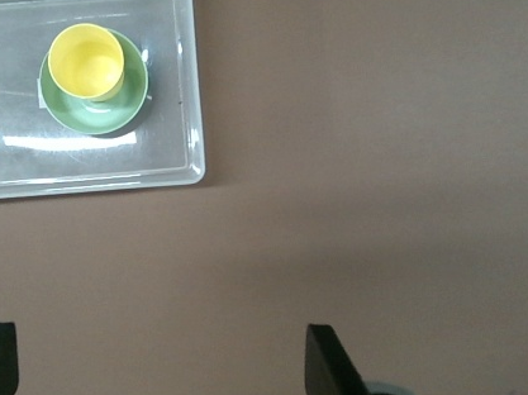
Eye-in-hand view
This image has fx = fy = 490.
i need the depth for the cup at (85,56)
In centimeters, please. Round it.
Measured from the camera, the cup at (85,56) is 49 centimeters away.
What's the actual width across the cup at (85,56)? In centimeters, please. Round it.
Width-wise, the cup at (85,56) comes in at 7 centimeters.
